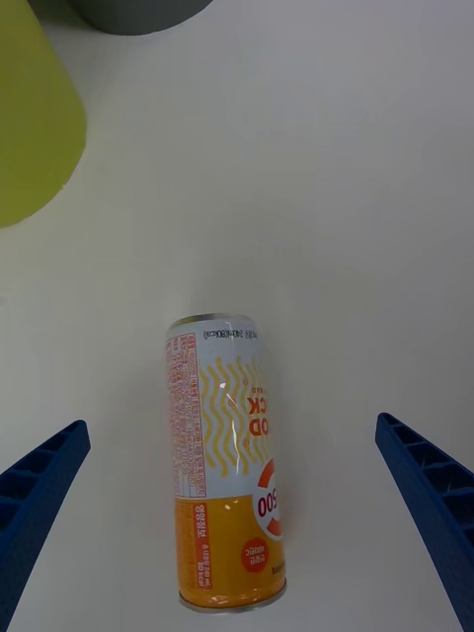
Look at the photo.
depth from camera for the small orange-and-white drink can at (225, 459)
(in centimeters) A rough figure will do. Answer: 18 cm
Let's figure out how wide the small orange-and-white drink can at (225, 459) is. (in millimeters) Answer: 49 mm
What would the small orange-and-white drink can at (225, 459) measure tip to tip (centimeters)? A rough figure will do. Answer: 13 cm
